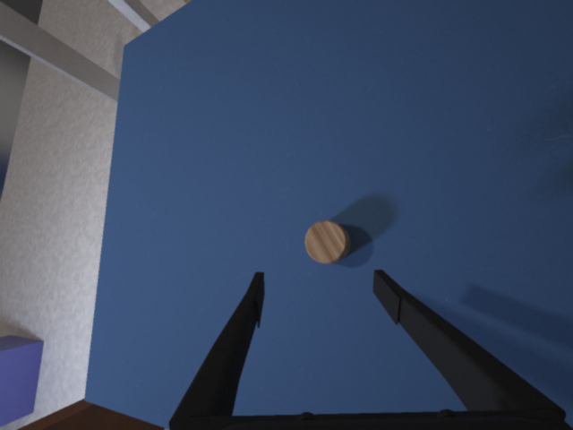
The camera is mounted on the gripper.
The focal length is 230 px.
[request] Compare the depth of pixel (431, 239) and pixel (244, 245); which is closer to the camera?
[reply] Pixel (431, 239).
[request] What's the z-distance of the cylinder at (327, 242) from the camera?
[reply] 8.1 in.
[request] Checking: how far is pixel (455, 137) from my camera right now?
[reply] 7.8 in.
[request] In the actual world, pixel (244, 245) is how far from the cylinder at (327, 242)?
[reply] 4.2 in.
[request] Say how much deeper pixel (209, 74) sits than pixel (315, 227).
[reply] 5.2 in.
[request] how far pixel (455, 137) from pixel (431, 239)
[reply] 3.6 in.
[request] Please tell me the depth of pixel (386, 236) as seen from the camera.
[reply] 8.2 in.
